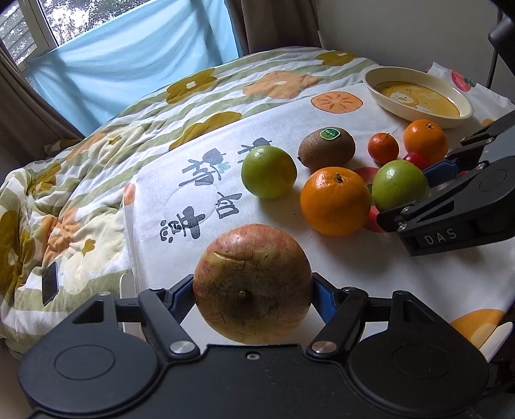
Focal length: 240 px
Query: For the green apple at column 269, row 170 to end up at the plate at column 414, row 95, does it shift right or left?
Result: right
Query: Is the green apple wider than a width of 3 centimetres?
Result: Yes
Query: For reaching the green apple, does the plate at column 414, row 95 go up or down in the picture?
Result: down
